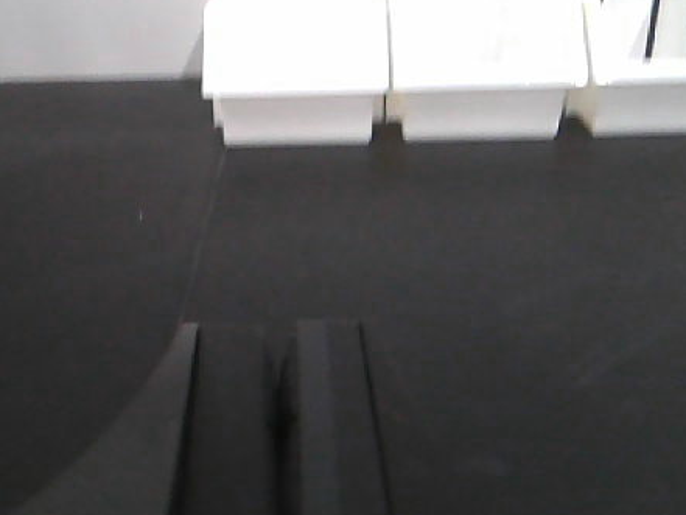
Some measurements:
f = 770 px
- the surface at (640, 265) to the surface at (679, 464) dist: 161 mm
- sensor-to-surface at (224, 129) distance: 650 mm
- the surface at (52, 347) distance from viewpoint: 412 mm
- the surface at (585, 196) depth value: 555 mm
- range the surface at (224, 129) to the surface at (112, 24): 259 mm
